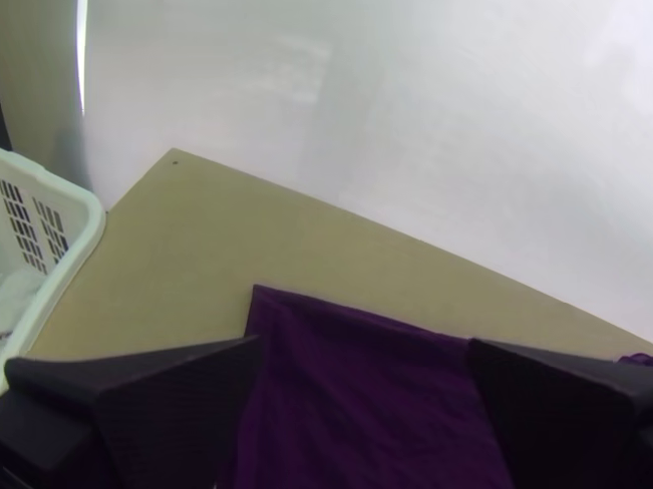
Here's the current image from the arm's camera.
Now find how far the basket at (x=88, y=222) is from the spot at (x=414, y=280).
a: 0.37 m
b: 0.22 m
a
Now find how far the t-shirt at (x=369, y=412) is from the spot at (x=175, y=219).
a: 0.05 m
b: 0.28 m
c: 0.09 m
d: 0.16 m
b
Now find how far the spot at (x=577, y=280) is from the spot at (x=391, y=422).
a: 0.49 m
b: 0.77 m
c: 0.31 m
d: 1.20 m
a
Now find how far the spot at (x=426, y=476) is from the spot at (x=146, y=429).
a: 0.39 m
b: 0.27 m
b
